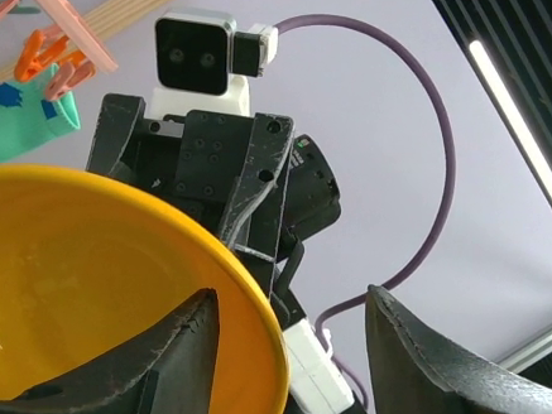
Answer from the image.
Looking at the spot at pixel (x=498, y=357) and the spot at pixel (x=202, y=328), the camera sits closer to the spot at pixel (x=202, y=328).
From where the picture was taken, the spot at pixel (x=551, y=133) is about 268.0cm away.
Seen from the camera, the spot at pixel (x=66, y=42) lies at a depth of 48.2cm.
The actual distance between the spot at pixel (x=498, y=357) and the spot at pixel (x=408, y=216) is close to 31.5cm.
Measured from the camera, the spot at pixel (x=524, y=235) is 87.4cm away.
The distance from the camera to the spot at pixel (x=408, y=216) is 86.5cm.
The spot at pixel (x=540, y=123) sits 271.8cm from the camera.
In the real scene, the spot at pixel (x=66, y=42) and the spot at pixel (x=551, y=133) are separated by 279.7cm, point to point.
